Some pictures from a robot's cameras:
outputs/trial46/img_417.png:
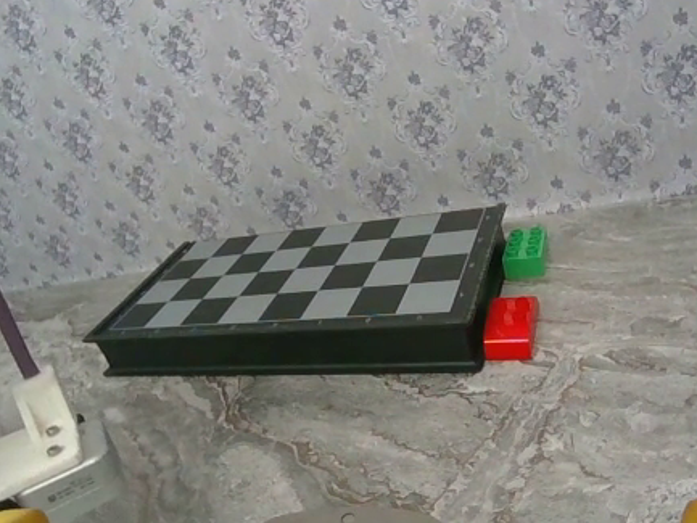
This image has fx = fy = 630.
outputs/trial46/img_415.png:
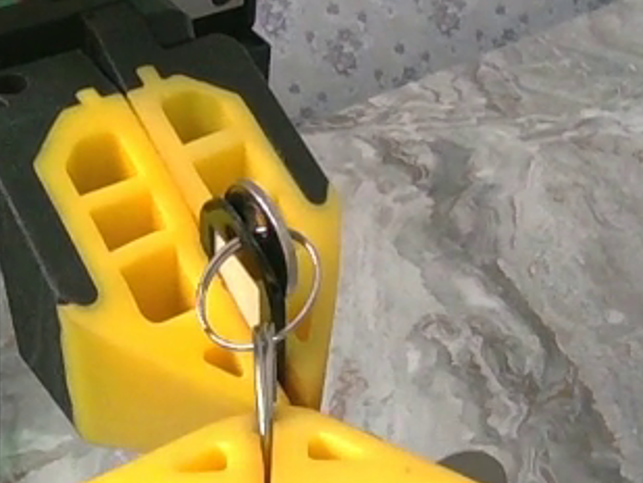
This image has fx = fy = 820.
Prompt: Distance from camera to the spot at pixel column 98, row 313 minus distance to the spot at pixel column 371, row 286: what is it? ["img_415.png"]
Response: -43.2 cm

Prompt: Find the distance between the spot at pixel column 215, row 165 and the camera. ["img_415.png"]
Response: 13.8 cm

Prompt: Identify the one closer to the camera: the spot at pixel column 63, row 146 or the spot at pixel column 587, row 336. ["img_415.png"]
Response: The spot at pixel column 63, row 146

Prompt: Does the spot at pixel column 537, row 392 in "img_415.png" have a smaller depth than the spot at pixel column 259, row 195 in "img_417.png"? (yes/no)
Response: Yes

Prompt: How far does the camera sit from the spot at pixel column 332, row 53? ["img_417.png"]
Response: 62.4 cm

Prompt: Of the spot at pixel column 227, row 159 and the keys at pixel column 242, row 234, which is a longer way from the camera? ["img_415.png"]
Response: The spot at pixel column 227, row 159

